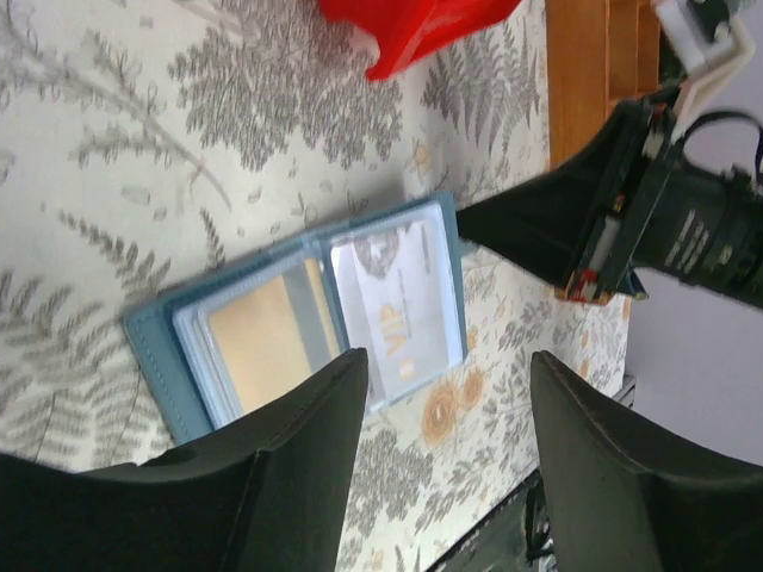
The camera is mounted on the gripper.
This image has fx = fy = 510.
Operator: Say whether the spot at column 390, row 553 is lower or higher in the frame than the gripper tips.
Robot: lower
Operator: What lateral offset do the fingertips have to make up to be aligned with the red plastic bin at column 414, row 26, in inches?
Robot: left by 0.6 inches
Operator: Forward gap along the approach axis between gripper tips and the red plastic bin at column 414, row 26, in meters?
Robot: around 0.124 meters
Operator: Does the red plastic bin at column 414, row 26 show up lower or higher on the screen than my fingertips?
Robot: higher
